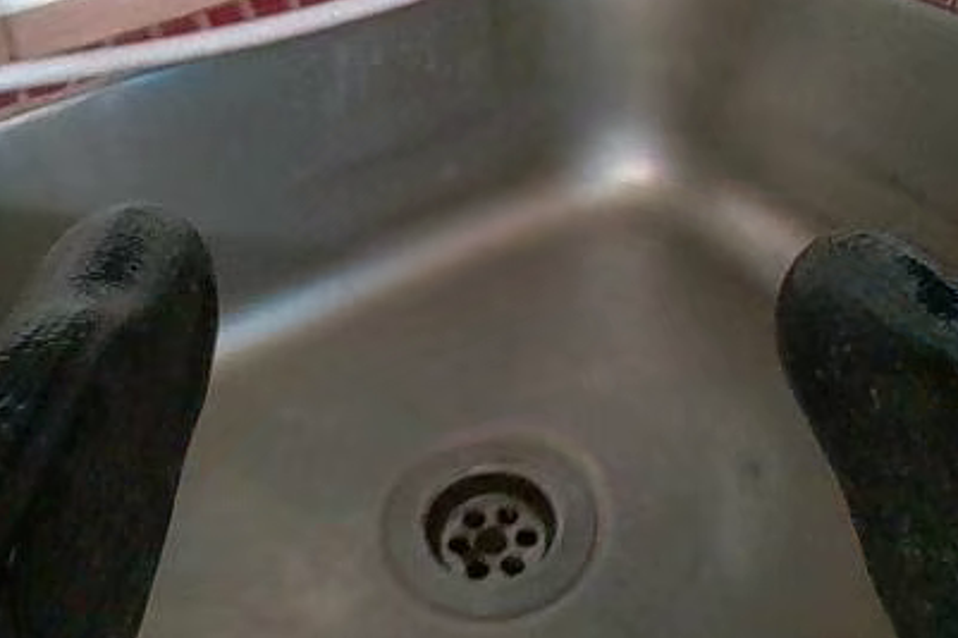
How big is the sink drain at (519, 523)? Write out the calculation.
Actual size ≈ 7.6 cm
Opposite edges: (390, 554), (592, 507)
Apparent size = √((592 - 390)² + (554 - 507)²) = 207 px
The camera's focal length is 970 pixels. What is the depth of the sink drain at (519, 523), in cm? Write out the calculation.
Depth = focal length · actual size / apparent size = 970 · 7.6 / 207 = 35.6 cm
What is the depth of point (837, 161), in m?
0.392
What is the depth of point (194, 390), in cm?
9.5
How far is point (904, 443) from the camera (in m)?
0.079
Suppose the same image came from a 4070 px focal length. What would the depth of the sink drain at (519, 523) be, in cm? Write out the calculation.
Depth = focal length · actual size / apparent size = 4070 · 7.6 / 207 = 149.4 cm
